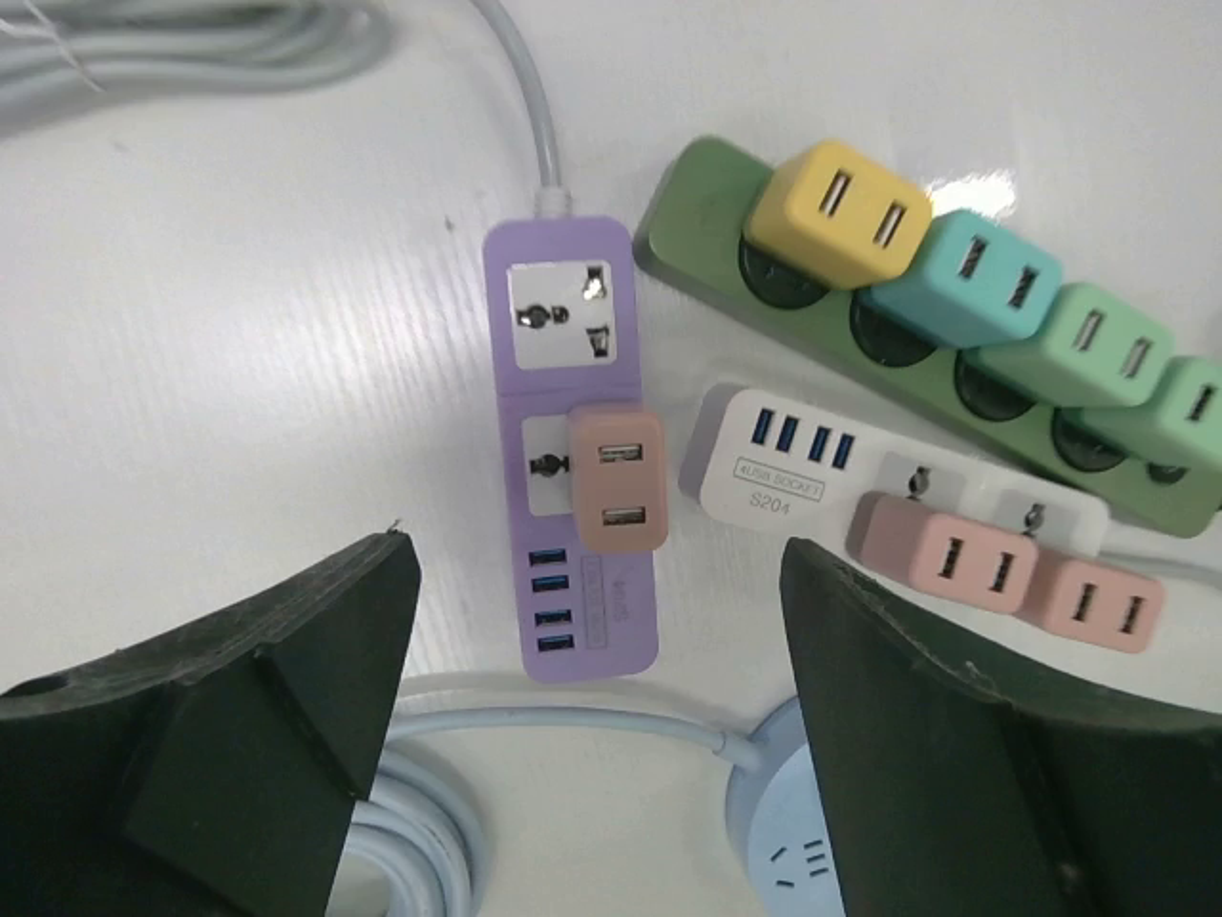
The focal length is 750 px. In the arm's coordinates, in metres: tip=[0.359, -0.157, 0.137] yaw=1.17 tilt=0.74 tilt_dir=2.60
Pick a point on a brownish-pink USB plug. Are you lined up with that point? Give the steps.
Brownish-pink USB plug: at (617, 440)
Spot straight below the gripper: (579, 490)
Offset right in the image ~ 0.010 m
Offset up in the image ~ 0.014 m
Image right, in the arm's axes = (cos(yaw), sin(yaw)) = (cos(1.17), sin(1.17)) = (0.390, 0.921)
Image up, in the arm's axes = (-sin(yaw), cos(yaw)) = (-0.921, 0.390)
Move = offset right * image right + offset up * image up = 0.010 * (0.390, 0.921) + 0.014 * (-0.921, 0.390) = (-0.009, 0.015) m
Goal = tip + move = (0.359, -0.157) + (-0.009, 0.015) = (0.350, -0.142) m
Length of the move = sqrt((-0.009)**2 + 0.015**2) = 0.017 m
Lined up (within 0.02 m)? 0.017 < 0.02, so yes
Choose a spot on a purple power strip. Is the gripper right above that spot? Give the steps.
Purple power strip: at (608, 597)
Spot straight below the gripper: (579, 490)
Offset right in the image ~ 0.012 m
Offset up in the image ~ -0.046 m
Image right, in the arm's axes = (cos(yaw), sin(yaw)) = (cos(1.17), sin(1.17)) = (0.390, 0.921)
Image up, in the arm's axes = (-sin(yaw), cos(yaw)) = (-0.921, 0.390)
Move = offset right * image right + offset up * image up = 0.012 * (0.390, 0.921) + (-0.046) * (-0.921, 0.390) = (0.047, -0.007) m
Goal = tip + move = (0.359, -0.157) + (0.047, -0.007) = (0.406, -0.164) m
Length of the move = sqrt(0.047**2 + (-0.007)**2) = 0.048 m
Lined up (within 0.02 m)? 0.048 >= 0.02, so no
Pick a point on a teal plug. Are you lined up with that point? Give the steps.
Teal plug: at (978, 287)
Spot straight below the gripper: (579, 490)
Offset right in the image ~ 0.112 m
Offset up in the image ~ 0.056 m
Image right, in the arm's axes = (cos(yaw), sin(yaw)) = (cos(1.17), sin(1.17)) = (0.390, 0.921)
Image up, in the arm's axes = (-sin(yaw), cos(yaw)) = (-0.921, 0.390)
Move = offset right * image right + offset up * image up = 0.112 * (0.390, 0.921) + 0.056 * (-0.921, 0.390) = (-0.008, 0.125) m
Goal = tip + move = (0.359, -0.157) + (-0.008, 0.125) = (0.351, -0.032) m
Length of the move = sqrt((-0.008)**2 + 0.125**2) = 0.125 m
Lined up (within 0.02 m)? 0.125 >= 0.02, so no
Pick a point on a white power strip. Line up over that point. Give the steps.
White power strip: at (778, 467)
Spot straight below the gripper: (579, 490)
Offset right in the image ~ 0.071 m
Offset up in the image ~ -0.001 m
Image right, in the arm's axes = (cos(yaw), sin(yaw)) = (cos(1.17), sin(1.17)) = (0.390, 0.921)
Image up, in the arm's axes = (-sin(yaw), cos(yaw)) = (-0.921, 0.390)
Move = offset right * image right + offset up * image up = 0.071 * (0.390, 0.921) + (-0.001) * (-0.921, 0.390) = (0.029, 0.065) m
Goal = tip + move = (0.359, -0.157) + (0.029, 0.065) = (0.388, -0.092) m
Length of the move = sqrt(0.029**2 + 0.065**2) = 0.071 m
Already lined up (within 0.02 m)? 0.071 >= 0.02, so no
